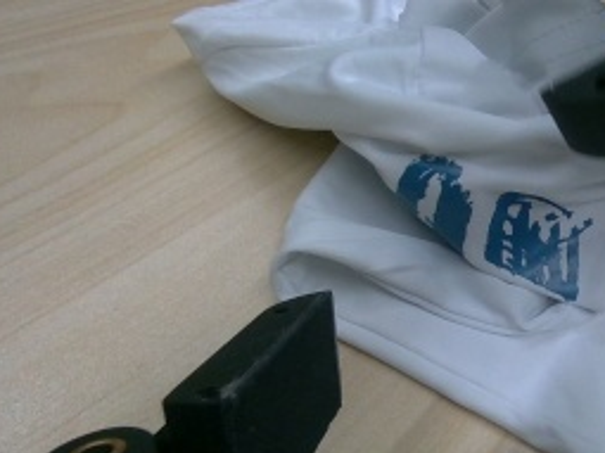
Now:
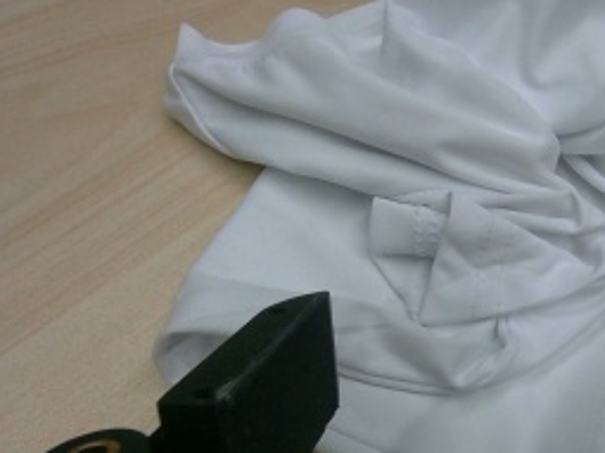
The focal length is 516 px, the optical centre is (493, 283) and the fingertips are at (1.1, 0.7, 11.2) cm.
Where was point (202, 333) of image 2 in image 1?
[315, 254]
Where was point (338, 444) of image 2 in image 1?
[422, 367]
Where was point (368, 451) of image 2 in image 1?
[448, 376]
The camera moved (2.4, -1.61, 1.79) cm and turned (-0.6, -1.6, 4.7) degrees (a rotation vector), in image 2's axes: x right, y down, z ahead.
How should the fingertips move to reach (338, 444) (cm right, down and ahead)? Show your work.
Match in image 1: (422, 367)
Lens distortion: small
With the camera's turn undone = (422, 367) rotated by (0.6, 1.6, -4.7) degrees = (444, 366)
Shift in x = 444 − 338 = 106 px
Pixels from centre = 444 − 493 = -49 px
Depth = (focal length × move right − pixels from centre × move ahead) / shift = (516 × 2.4 − (-49) × 1.79) / 106 = (1238.4 − (-87.71)) / 106 = 1326.11 / 106 = 12.5 cm
Right of the camera = (x − centre x) × depth / focal length = (338 − 493) × 12.5 / 516 = -3.8 cm
Down from the camera = (y − centre y) × depth / focal length = (444 − 283) × 12.5 / 516 = 3.9 cm
Offset = (right, down, depth) − fingertips = (-3.8, 3.9, 12.5) − (1.1, 0.7, 11.2) = (-4.9, 3.2, 1.3) cm
Between the fingers? no
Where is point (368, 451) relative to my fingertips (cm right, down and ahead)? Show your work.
Match in image 1: (448, 376)
Lens distortion: small
With the camera's turn undone = (448, 376) rotated by (0.6, 1.6, -4.7) degrees = (470, 373)
Shift in x = 470 − 368 = 102 px
Pixels from centre = 470 − 493 = -23 px
Depth = (focal length × move right − pixels from centre × move ahead) / shift = (516 × 2.4 − (-23) × 1.79) / 102 = (1238.4 − (-41.17)) / 102 = 1279.57 / 102 = 12.5 cm
Right of the camera = (x − centre x) × depth / focal length = (368 − 493) × 12.5 / 516 = -3.0 cm
Down from the camera = (y − centre y) × depth / focal length = (451 − 283) × 12.5 / 516 = 4.1 cm
Offset = (right, down, depth) − fingertips = (-3.0, 4.1, 12.5) − (1.1, 0.7, 11.2) = (-4.1, 3.4, 1.3) cm
Between the fingers? no
